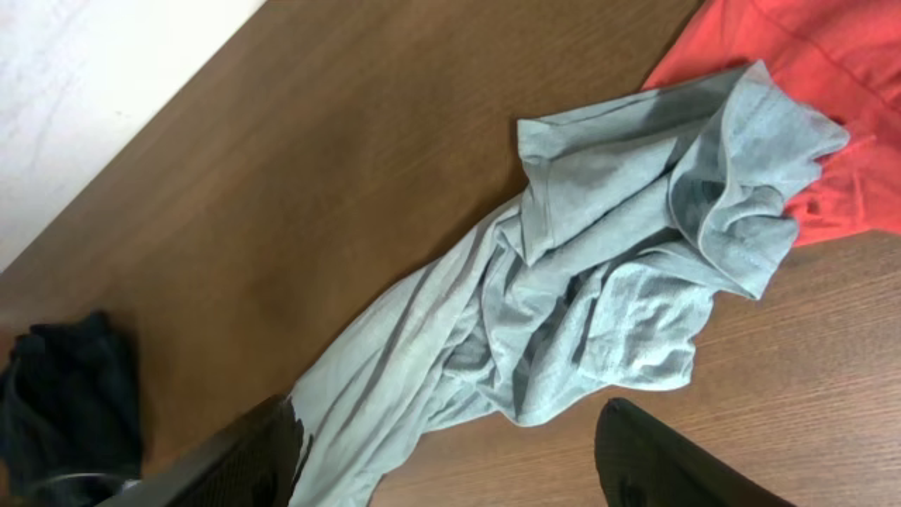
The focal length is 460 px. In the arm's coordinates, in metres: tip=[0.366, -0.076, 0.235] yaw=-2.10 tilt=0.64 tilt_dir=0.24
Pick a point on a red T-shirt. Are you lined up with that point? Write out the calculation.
Red T-shirt: pixel (824, 41)
Going straight down, the gripper lands at: (609, 310)
Offset right in the picture ≈ 0.114 m
Offset up in the picture ≈ 0.156 m
Picture right, in the arm's axes = (cos(yaw), sin(yaw)) = (cos(-2.10), sin(-2.10)) = (-0.505, -0.863)
Picture up, in the arm's axes = (-sin(yaw), cos(yaw)) = (0.863, -0.505)
Move = offset right × picture right + offset up × picture up = 0.114 × (-0.505, -0.863) + 0.156 × (0.863, -0.505) = (0.077, -0.177) m
Goal = tip + move = (0.366, -0.076) + (0.077, -0.177) = (0.443, -0.253) m
Length of the move = √(0.077² + (-0.177)²) = 0.193 m
Lined up (within 0.02 m)? 0.193 ≥ 0.02, so no
